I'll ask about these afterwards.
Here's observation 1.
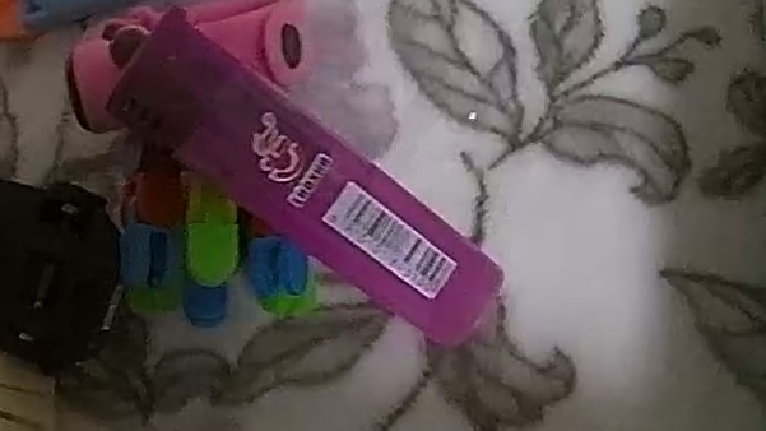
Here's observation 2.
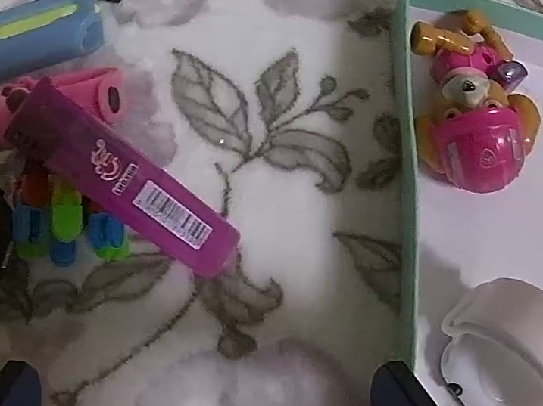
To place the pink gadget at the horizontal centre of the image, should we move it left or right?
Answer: right
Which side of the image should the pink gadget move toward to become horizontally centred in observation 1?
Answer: right
